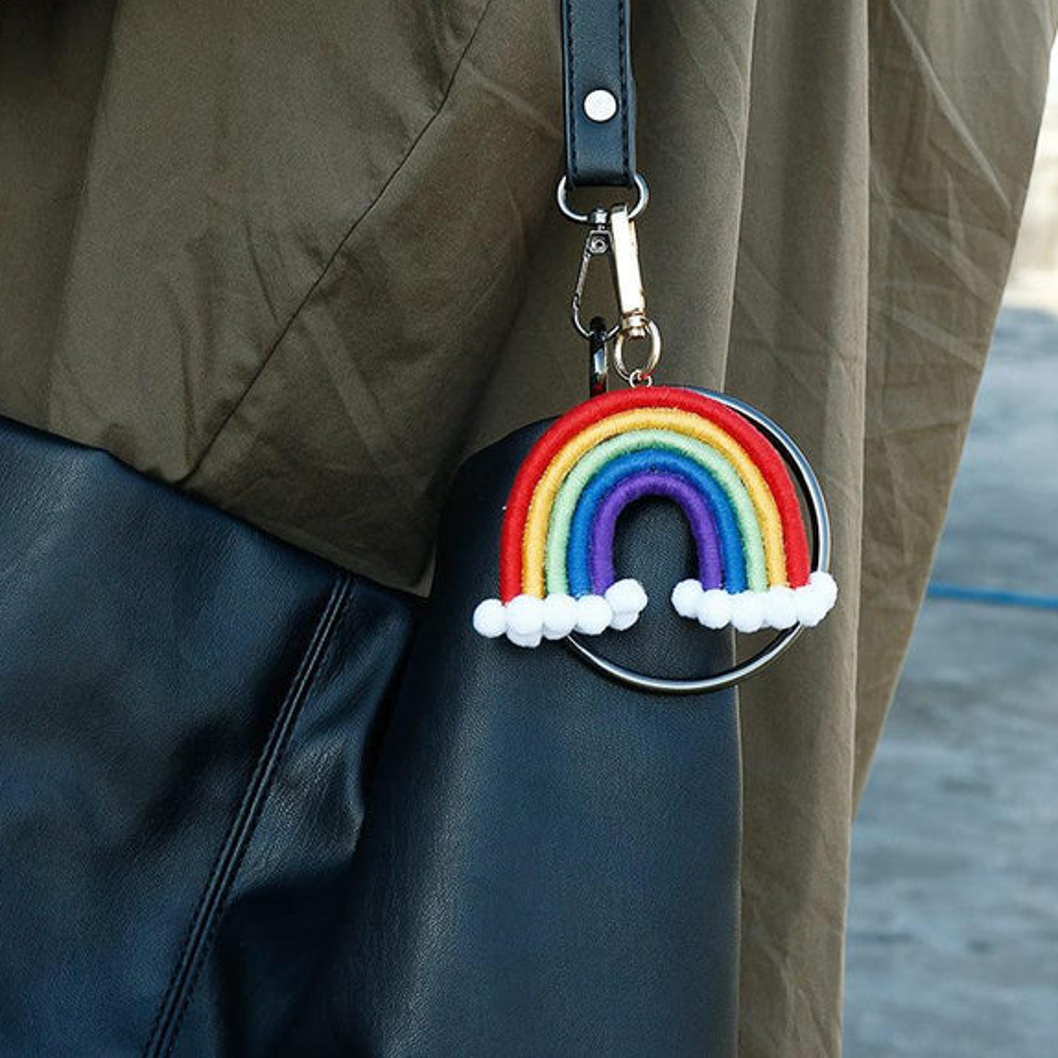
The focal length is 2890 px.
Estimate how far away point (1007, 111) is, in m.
0.942
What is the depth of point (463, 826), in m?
0.754
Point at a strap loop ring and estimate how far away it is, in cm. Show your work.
Pixel: (588, 214)
Opposite edges: (559, 203), (647, 196)
Span in the image = √((647 - 559)² + (203 - 196)²) = 88 px
Actual span ≈ 2.4 cm
Distance from the camera = focal length × actual span / span in the image = 2890 × 2.4 / 88 = 78.8 cm
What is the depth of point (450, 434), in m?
0.832
